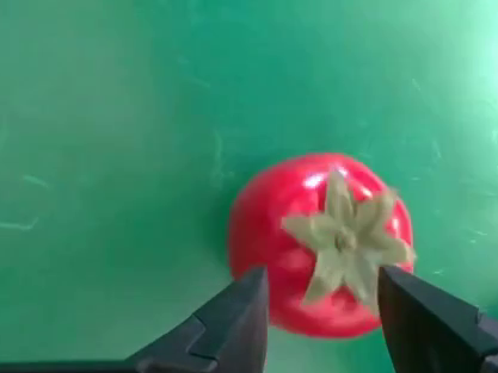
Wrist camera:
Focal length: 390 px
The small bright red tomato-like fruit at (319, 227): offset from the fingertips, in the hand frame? 0.003 m to the left; 0.006 m up; 0.024 m forward
